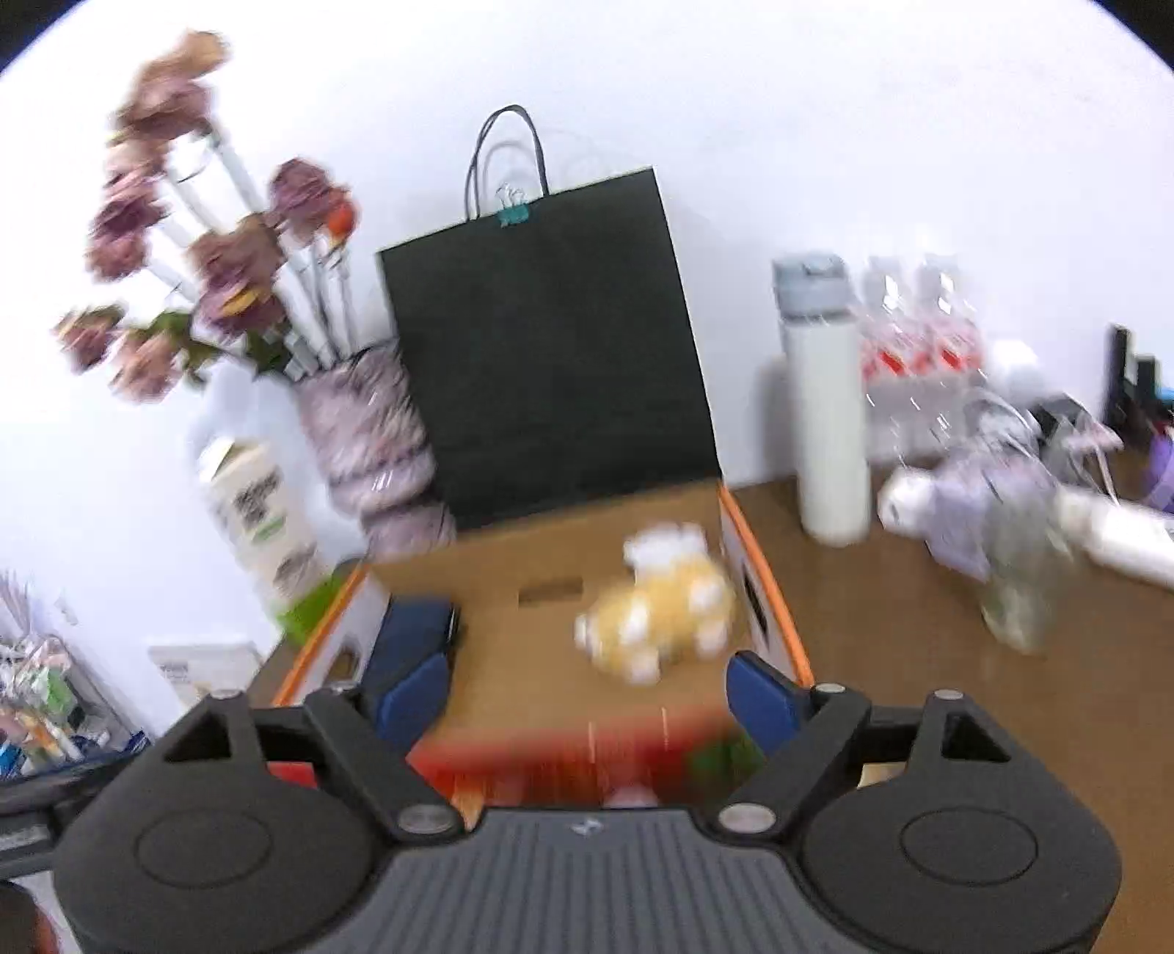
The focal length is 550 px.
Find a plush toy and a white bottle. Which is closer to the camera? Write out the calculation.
Plush toy: at (660, 609), depth ≈ 33.8 cm
White bottle: at (825, 410), depth ≈ 37.9 cm
Compare the depths: 33.8 < 37.9
Closer: plush toy
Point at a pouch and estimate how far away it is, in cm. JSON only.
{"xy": [412, 635], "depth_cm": 40.8}
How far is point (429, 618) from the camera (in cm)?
42.7
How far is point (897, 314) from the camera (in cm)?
43.2
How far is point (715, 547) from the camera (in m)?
0.430
